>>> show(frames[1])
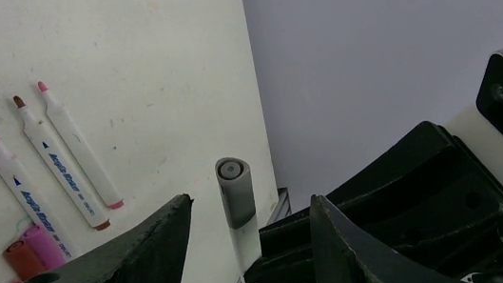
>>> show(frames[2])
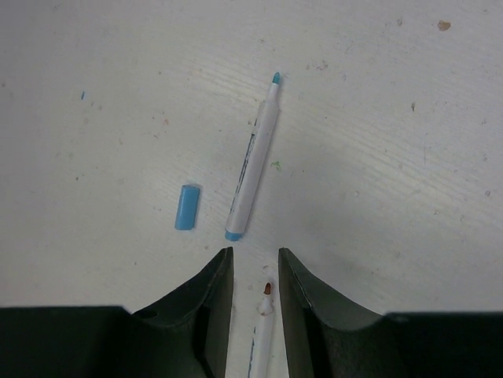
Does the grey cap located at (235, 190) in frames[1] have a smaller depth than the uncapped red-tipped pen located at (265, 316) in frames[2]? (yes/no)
Yes.
